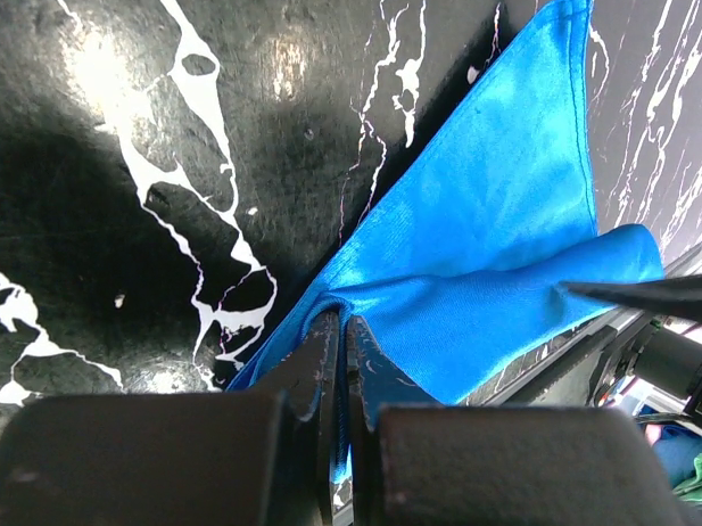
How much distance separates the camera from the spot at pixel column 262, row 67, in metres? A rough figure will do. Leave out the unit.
0.10

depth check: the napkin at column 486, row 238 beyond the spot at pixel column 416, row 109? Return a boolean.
True

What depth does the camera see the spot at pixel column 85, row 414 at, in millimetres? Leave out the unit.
33

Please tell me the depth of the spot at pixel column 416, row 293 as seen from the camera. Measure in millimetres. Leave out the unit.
166

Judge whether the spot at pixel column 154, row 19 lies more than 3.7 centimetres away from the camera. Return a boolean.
True

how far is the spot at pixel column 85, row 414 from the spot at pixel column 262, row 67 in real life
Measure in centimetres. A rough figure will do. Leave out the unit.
9

